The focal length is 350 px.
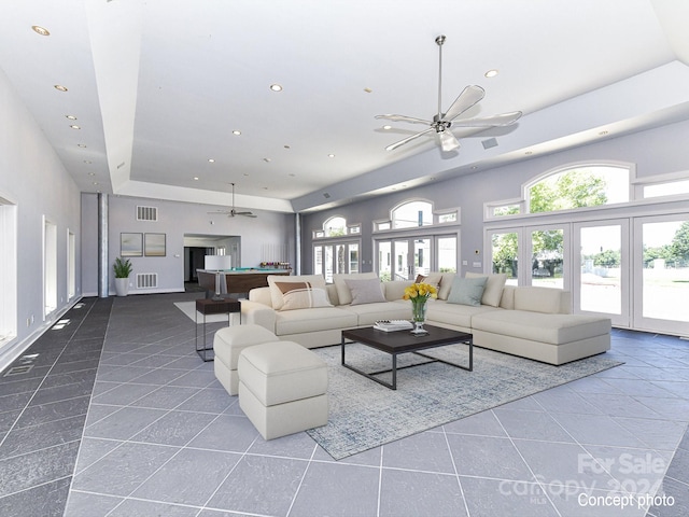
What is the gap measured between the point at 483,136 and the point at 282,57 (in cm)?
415

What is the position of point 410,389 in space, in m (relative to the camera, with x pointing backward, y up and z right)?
(-3.15, -1.17, 0.59)

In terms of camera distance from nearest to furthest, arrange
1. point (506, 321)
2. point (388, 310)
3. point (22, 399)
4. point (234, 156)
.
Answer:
point (22, 399)
point (506, 321)
point (388, 310)
point (234, 156)

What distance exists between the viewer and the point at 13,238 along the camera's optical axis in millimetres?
4207

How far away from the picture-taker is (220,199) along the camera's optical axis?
12266mm

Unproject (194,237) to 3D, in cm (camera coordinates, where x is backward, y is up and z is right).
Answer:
(-1497, 89, -640)

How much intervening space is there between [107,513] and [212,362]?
238 cm

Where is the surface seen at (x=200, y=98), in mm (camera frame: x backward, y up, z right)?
(-5195, 2364, -2125)

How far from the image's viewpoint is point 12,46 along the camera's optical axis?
3.23m

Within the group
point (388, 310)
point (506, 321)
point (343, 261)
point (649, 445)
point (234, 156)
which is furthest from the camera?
point (343, 261)

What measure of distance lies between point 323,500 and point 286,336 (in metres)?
2.72

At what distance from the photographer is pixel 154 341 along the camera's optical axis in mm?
4949

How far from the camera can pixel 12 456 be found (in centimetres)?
208

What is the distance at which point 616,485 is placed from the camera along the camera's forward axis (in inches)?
71.9

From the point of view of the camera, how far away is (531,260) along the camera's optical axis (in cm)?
704

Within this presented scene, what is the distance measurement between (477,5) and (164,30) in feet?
10.2

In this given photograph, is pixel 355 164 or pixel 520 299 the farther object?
pixel 355 164

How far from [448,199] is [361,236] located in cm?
371

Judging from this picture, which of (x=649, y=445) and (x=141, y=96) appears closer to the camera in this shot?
(x=649, y=445)

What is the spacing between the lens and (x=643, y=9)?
3387 millimetres

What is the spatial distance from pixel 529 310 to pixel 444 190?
450 cm

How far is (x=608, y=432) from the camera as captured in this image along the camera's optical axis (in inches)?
93.5

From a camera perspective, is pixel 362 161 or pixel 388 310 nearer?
pixel 388 310
